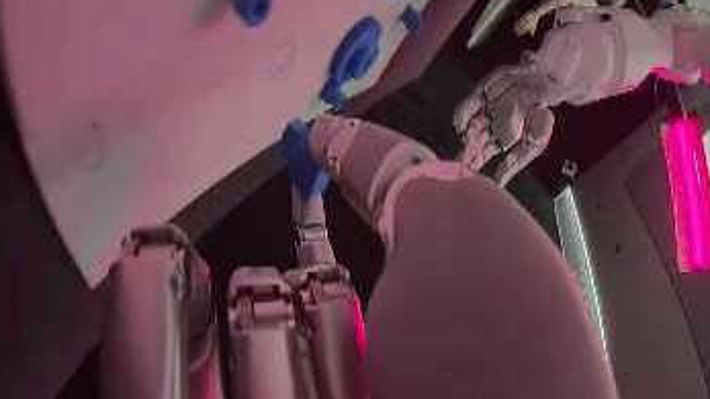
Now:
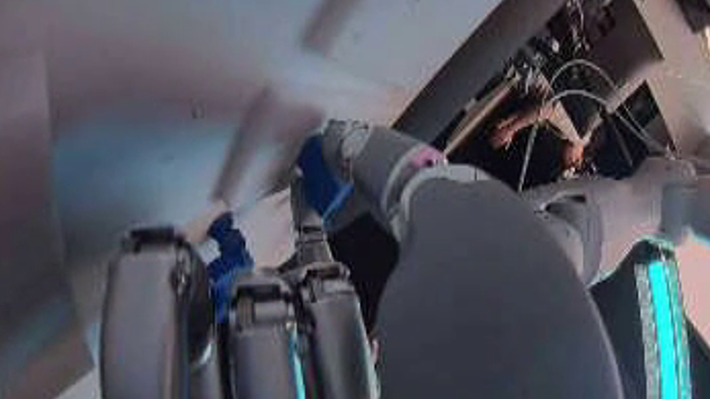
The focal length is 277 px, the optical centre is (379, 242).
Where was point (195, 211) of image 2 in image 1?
out of view
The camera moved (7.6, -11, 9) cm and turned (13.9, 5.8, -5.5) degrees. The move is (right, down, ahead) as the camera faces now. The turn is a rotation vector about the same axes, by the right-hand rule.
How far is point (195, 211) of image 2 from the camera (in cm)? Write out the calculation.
Same point in image 1: out of view, so can't triangulate
Depth ≈ 9.9 cm
